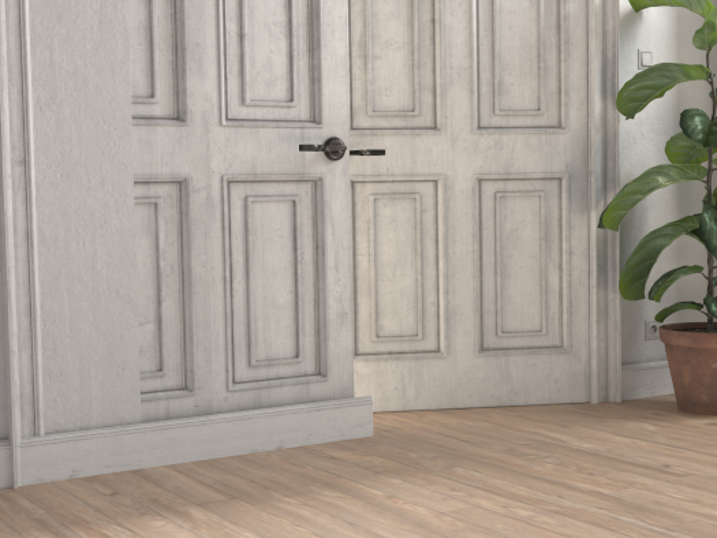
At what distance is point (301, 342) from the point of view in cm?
407

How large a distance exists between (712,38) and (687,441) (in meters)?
1.51

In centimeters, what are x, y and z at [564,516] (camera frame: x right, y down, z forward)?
(52, 63, 307)

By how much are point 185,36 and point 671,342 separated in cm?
207

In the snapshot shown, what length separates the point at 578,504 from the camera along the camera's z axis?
3.19 metres

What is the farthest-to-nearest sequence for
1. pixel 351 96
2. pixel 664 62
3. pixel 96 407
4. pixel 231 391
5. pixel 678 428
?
pixel 664 62 > pixel 351 96 > pixel 678 428 > pixel 231 391 > pixel 96 407

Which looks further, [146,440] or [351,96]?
[351,96]

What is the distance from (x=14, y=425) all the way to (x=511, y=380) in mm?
1984

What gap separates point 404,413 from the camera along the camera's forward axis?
460 centimetres

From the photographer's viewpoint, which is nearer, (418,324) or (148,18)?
(148,18)

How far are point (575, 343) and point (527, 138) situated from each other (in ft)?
2.68

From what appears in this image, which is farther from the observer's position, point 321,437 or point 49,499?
point 321,437

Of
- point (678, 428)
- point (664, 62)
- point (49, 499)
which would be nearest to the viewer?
point (49, 499)

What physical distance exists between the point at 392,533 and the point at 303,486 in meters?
0.55

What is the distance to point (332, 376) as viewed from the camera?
4128mm

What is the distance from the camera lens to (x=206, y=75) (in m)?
3.84

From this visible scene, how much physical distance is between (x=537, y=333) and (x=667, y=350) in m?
0.50

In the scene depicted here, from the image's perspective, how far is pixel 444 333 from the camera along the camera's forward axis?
182 inches

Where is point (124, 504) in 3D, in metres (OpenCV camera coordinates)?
(-0.63, 0.64, 3.29)

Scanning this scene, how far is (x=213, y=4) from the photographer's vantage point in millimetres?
3844

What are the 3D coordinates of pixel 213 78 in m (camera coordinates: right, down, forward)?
(-0.46, -0.61, 3.85)

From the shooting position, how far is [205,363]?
3.88 metres

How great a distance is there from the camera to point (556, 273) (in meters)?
4.71
